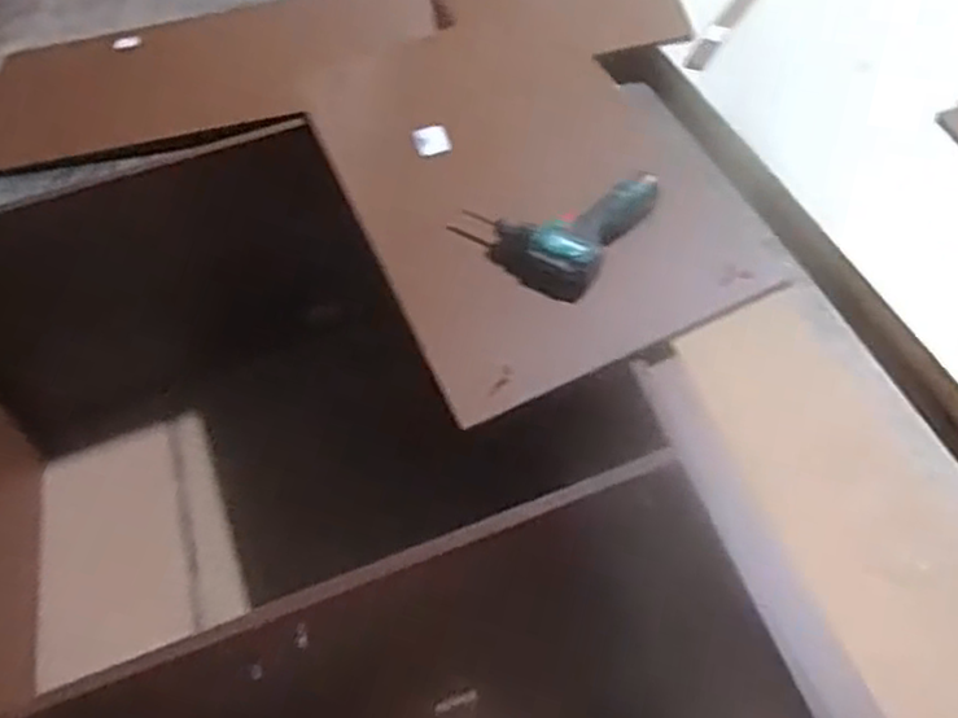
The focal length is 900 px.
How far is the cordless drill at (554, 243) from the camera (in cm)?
124.1
